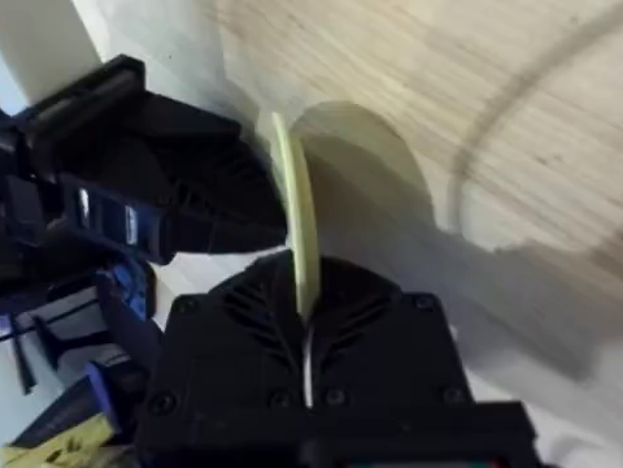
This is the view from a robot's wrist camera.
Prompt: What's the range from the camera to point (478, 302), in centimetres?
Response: 19.9 centimetres

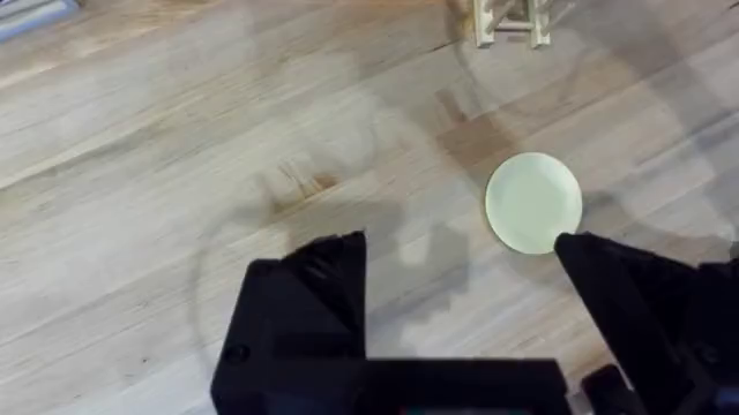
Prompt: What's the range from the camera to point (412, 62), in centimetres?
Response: 47.4 centimetres

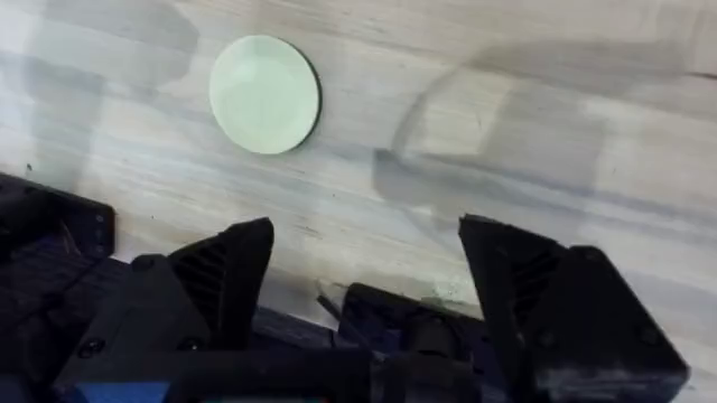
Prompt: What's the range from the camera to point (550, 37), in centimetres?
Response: 34.5 centimetres

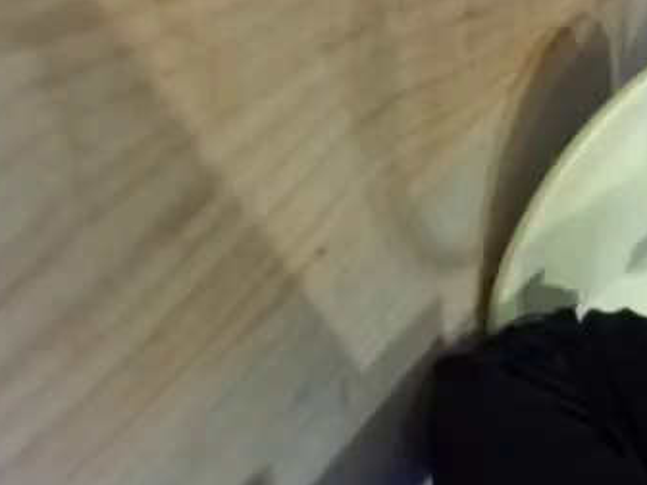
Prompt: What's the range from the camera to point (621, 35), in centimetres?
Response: 22.7 centimetres

